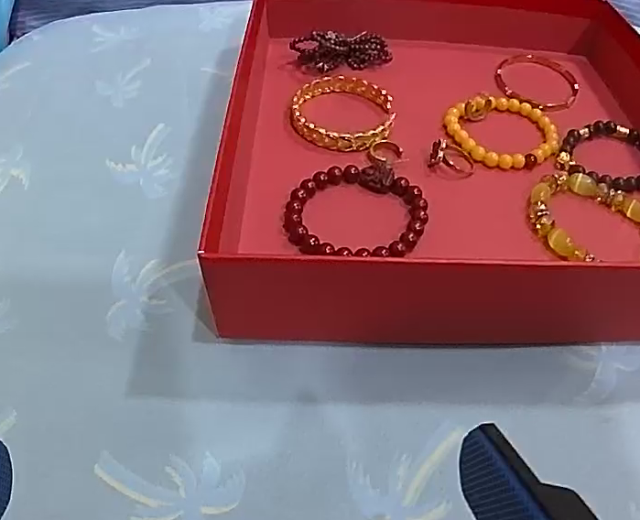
What distance is point (79, 281) from the camera at? A rough figure will do.
Answer: Roughly 228 mm.
What depth would a depth sensor at the camera report for point (538, 382)? A rough figure will do.
Answer: Roughly 201 mm.
Nearer to camera: point (330, 415), or point (366, 68)?
Answer: Point (330, 415).
